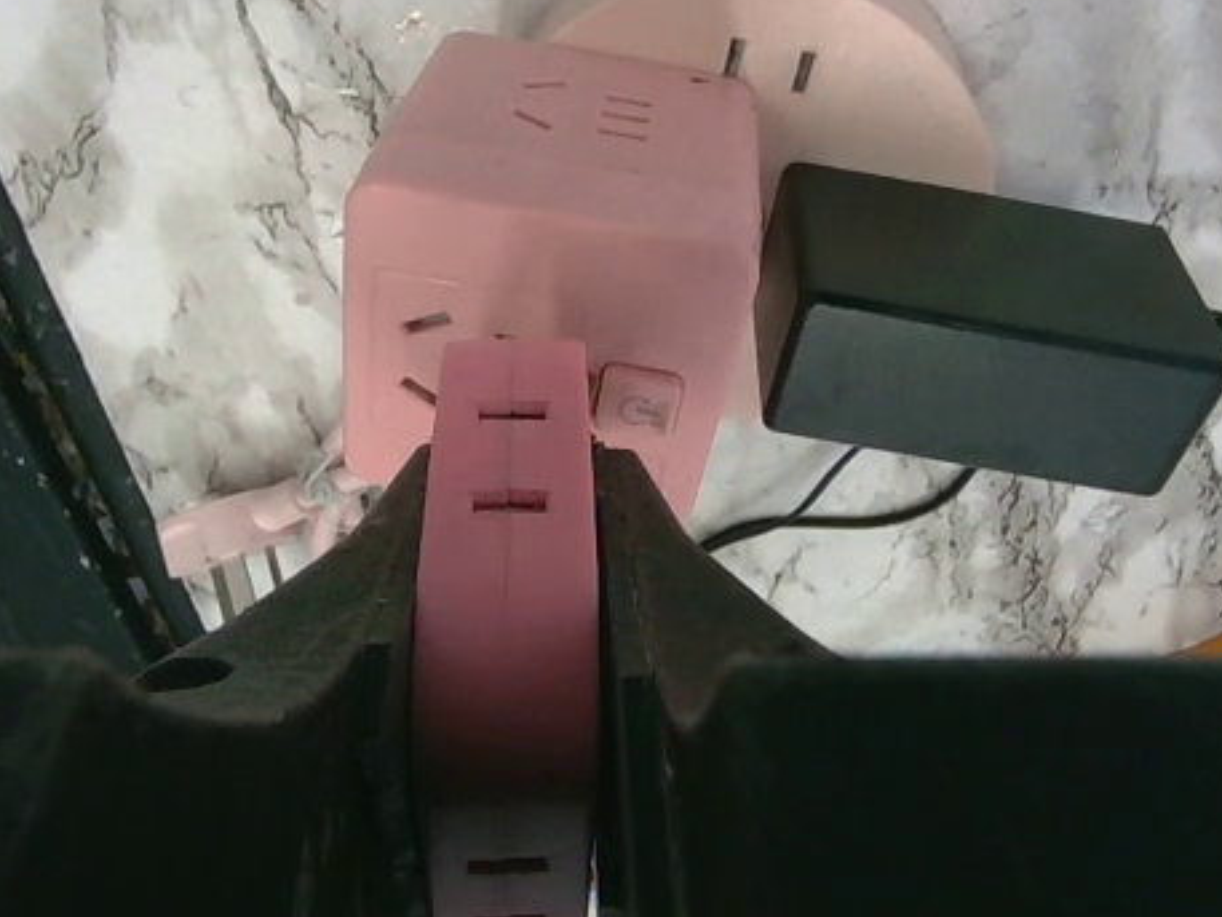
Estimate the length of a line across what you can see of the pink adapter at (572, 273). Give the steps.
True span ~ 5.8 cm
Opposite edges: (347, 250), (753, 293)
Span in the image = sqrt((753 - 347)**2 + (293 - 250)**2) = 408 px
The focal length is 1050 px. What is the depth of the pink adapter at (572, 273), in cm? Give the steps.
Distance from the camera = focal length * true span / span in the image = 1050 * 5.8 / 408 = 14.9 cm
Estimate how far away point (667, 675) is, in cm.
7.0
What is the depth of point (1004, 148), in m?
0.222
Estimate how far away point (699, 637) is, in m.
0.080
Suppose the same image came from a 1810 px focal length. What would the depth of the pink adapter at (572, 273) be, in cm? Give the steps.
Distance from the camera = focal length * true span / span in the image = 1810 * 5.8 / 408 = 25.7 cm
